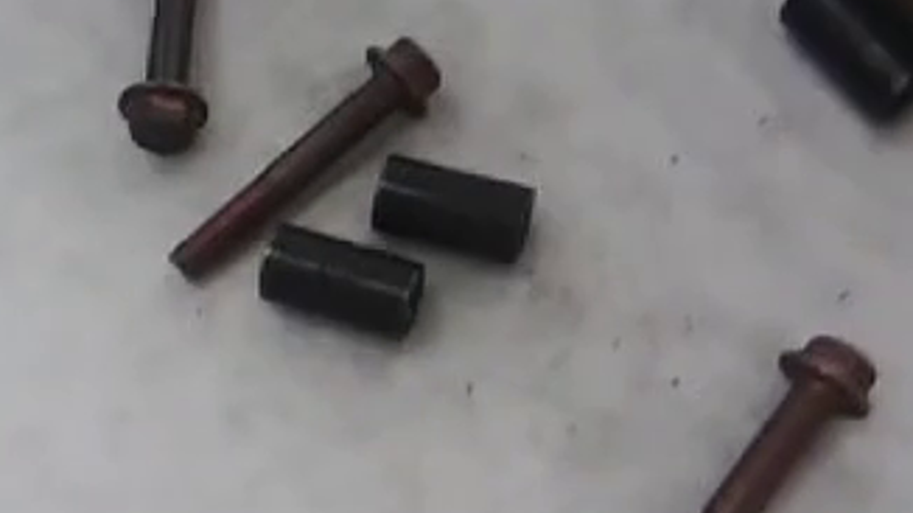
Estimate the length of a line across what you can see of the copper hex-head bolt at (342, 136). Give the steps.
True size: about 7.2 cm
Edges: (202, 279), (424, 54)
Size in pixels = sqrt((424 - 202)^2 + (279 - 54)^2) = 316 px
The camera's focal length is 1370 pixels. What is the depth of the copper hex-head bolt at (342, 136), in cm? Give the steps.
Depth = focal length * true size / size in pixels = 1370 * 7.2 / 316 = 31.2 cm
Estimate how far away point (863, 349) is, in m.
0.30
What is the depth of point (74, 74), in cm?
33.4
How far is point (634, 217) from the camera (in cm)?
31.0
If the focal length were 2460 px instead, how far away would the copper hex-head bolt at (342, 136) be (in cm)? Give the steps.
Depth = focal length * true size / size in pixels = 2460 * 7.2 / 316 = 56.1 cm
